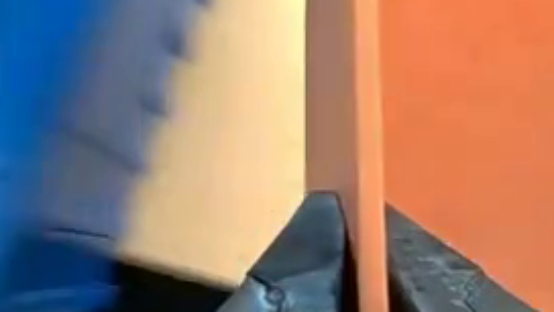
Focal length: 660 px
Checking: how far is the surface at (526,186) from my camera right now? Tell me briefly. Approximately 192 mm.
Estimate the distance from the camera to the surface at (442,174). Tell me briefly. Roughly 190 mm.
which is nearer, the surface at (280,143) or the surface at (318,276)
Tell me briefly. Should be the surface at (318,276).
